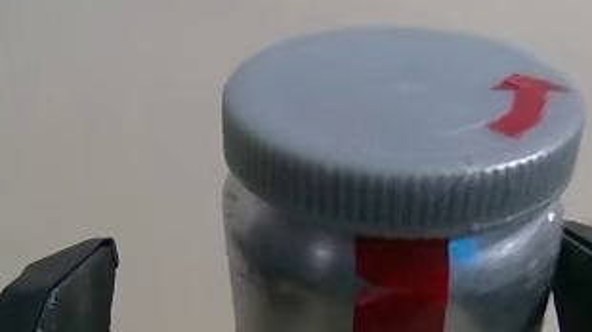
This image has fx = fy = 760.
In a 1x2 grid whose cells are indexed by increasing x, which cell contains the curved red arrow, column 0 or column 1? column 1
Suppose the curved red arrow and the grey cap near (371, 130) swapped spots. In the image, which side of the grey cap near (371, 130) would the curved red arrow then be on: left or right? left
